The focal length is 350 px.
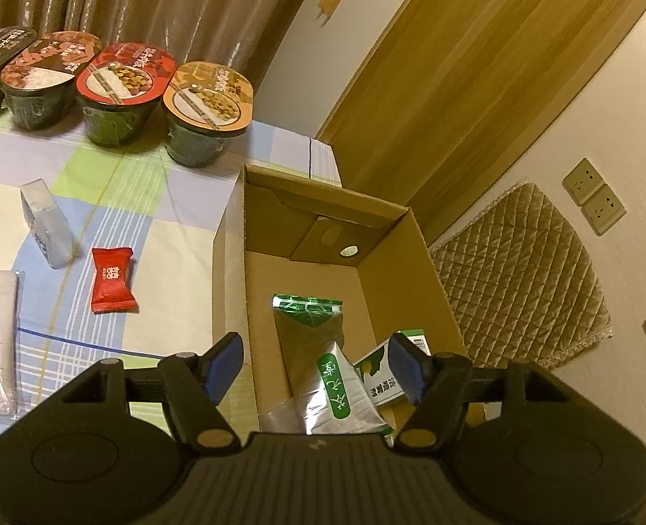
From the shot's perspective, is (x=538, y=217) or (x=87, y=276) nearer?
(x=87, y=276)

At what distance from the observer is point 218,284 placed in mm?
328

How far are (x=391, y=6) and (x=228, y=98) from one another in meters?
0.341

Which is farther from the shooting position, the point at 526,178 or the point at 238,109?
the point at 526,178

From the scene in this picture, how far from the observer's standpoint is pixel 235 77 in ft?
1.621

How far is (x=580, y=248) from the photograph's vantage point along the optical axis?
0.571m

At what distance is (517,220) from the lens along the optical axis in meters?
0.706

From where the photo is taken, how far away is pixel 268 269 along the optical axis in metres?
0.423

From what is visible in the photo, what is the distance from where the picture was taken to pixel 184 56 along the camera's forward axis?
1140 millimetres

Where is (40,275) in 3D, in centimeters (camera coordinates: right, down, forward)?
(-29.0, 1.4, 27.0)

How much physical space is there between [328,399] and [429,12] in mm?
599

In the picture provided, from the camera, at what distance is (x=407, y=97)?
0.605m

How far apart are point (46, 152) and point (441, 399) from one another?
513mm

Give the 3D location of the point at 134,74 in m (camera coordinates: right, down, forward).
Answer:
(-0.259, -0.258, 0.376)

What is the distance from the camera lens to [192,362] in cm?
9.6

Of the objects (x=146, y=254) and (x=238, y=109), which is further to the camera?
(x=238, y=109)

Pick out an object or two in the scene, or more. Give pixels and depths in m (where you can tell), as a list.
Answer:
- checked tabletop (162, 200): 0.403 m
- clear pack (44, 225)
- red packet (110, 280): 0.297 m

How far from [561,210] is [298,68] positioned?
780 millimetres
